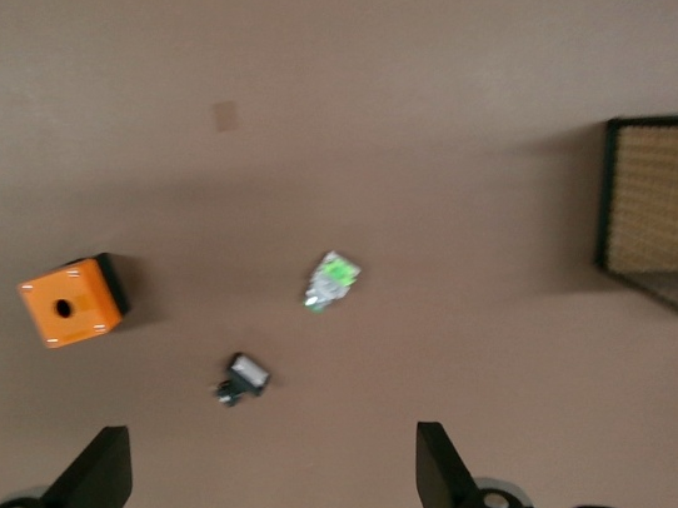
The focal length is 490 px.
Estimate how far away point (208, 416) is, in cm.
60.2
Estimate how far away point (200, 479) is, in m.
0.628
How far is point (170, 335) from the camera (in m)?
0.577
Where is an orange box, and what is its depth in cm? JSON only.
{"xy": [71, 300], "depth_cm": 50.4}
